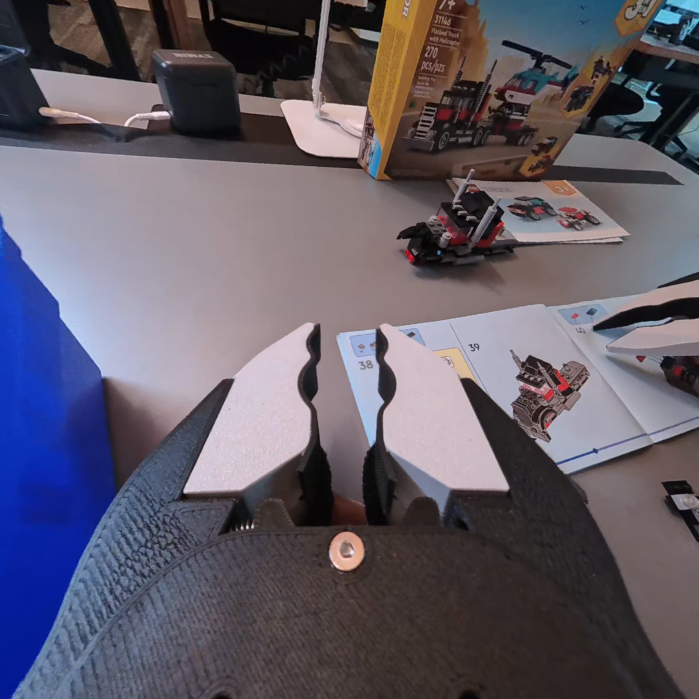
Query: whats closer to the camera the blue bin at pixel (38, 378) or the lego box at pixel (492, 87)
Result: The blue bin
Query: Find the distance between the open instruction booklet at pixel (510, 378) and the camera.
Result: 0.215 meters
Query: Distance of the black cube at pixel (196, 90) from the lens?
Result: 0.308 meters
Query: Is it the case that the surface at (612, 474) is closer to the camera than the surface at (363, 157)? Return a boolean.
Result: True
Query: Checking: how far is the surface at (623, 224) from my camera right now?
Result: 0.394 meters
